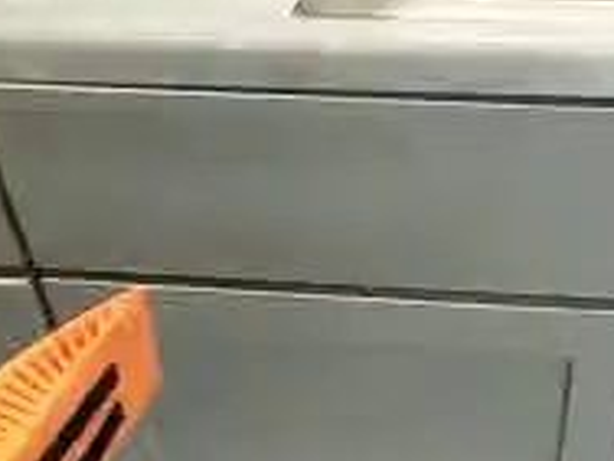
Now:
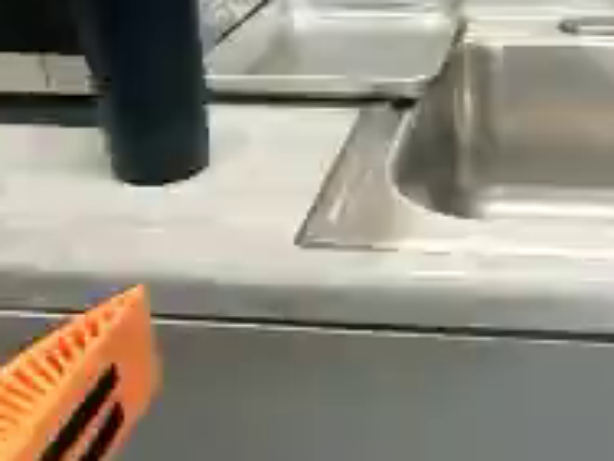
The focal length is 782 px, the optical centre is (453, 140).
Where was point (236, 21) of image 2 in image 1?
out of view
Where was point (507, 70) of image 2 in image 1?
out of view
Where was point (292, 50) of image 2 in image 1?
out of view
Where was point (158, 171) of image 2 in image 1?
out of view
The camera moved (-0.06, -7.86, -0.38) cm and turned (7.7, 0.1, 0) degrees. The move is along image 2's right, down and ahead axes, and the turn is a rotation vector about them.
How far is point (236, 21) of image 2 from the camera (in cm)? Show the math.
Same point in image 1: out of view, so can't triangulate
Depth ≈ 83.4 cm
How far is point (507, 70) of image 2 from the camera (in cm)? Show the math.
Same point in image 1: out of view, so can't triangulate
Depth ≈ 88.7 cm
